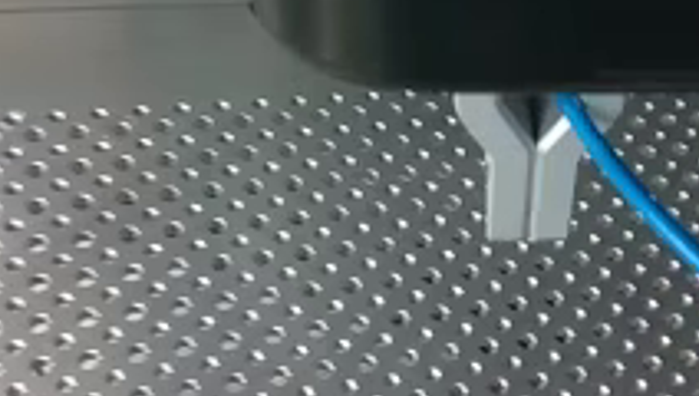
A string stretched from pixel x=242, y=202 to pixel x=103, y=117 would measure 3.3 inches.
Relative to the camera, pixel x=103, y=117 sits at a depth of 20.6 inches.
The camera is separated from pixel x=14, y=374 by 17.8 inches.
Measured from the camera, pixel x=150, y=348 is 18.3 inches away.
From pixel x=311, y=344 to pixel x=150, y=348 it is 2.8 inches.
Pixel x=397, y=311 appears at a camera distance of 19.1 inches.
